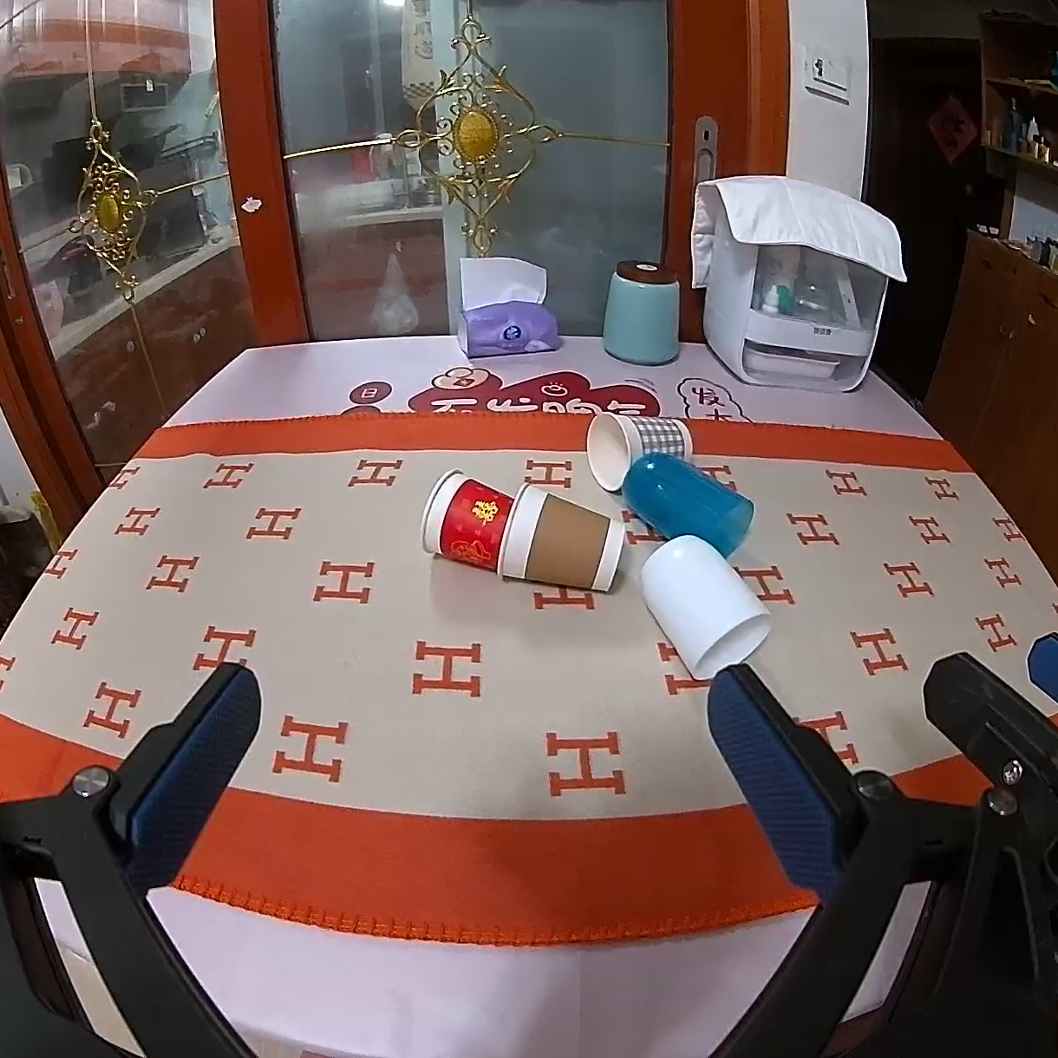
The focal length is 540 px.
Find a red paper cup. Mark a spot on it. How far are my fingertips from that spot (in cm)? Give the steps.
Where the fingertips would meet: pixel (477, 658), depth ~ 13.1 cm
Red paper cup: pixel (463, 515), depth ~ 39.2 cm
Ahead = object depth - fingertip depth = 39.2 - 13.1 = 26.1 cm
Right of the fingertips ~ -1.1 cm
Down from the fingertips ~ -3.7 cm
Straight-line distance = sqrt(ahead**2 + right**2 + down**2) = sqrt(26.1**2 + (-1.1)**2 + (-3.7)**2) = 26.4 cm
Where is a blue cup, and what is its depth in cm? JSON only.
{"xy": [665, 488], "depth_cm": 42.2}
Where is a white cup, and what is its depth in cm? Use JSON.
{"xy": [699, 597], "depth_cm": 32.7}
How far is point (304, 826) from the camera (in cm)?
26.8
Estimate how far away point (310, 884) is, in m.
0.239
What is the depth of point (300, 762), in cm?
30.0
